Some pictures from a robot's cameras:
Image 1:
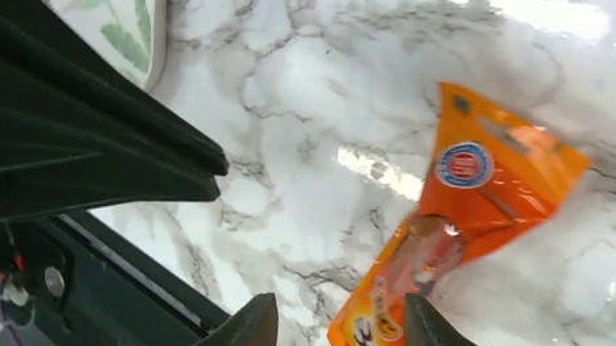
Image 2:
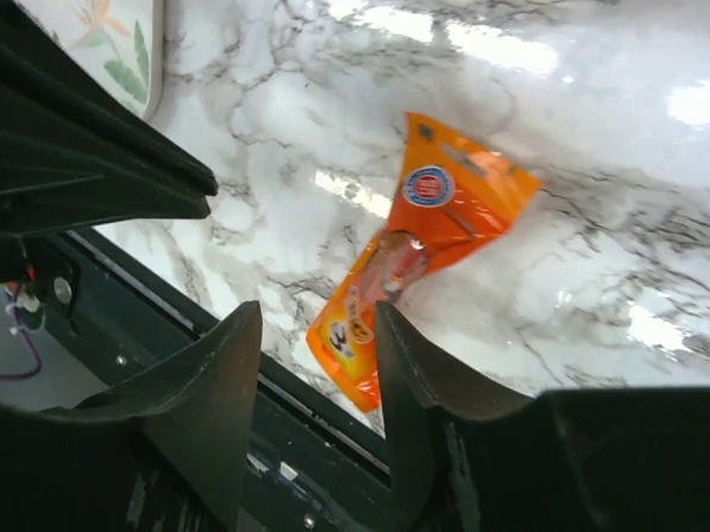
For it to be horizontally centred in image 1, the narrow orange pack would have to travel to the left.
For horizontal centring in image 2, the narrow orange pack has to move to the left.
